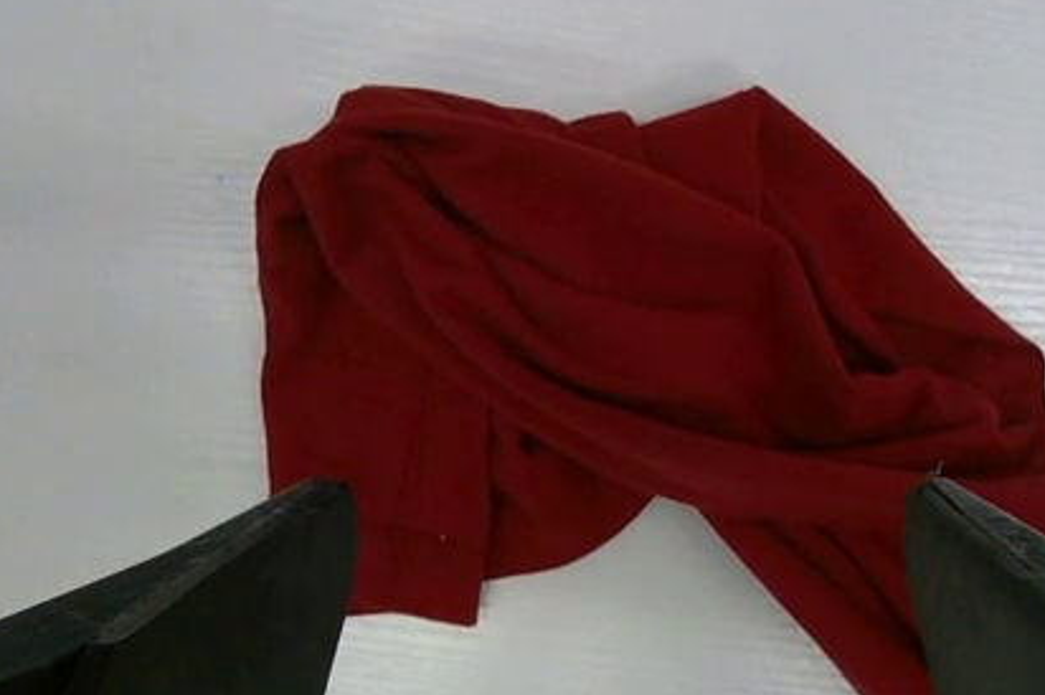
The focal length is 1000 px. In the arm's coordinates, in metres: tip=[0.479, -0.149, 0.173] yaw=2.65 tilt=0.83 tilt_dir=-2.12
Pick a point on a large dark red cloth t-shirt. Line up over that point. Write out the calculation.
Large dark red cloth t-shirt: pixel (546, 323)
Going straight down, the gripper lands at: (623, 424)
Gap right in the picture ≈ -0.020 m
Gap up in the picture ≈ 0.027 m
Picture right, in the arm's axes = (cos(yaw), sin(yaw)) = (cos(2.65), sin(2.65)) = (-0.882, 0.472)
Picture up, in the arm's axes = (-sin(yaw), cos(yaw)) = (-0.472, -0.882)
Move = gap right × picture right + gap up × picture up = -0.020 × (-0.882, 0.472) + 0.027 × (-0.472, -0.882) = (0.005, -0.033) m
Target = tip + move = (0.479, -0.149) + (0.005, -0.033) = (0.484, -0.182) m
Distance to move = √(0.005² + (-0.033)²) = 0.033 m
Already lined up (within 0.02 m)? 0.033 ≥ 0.02, so no
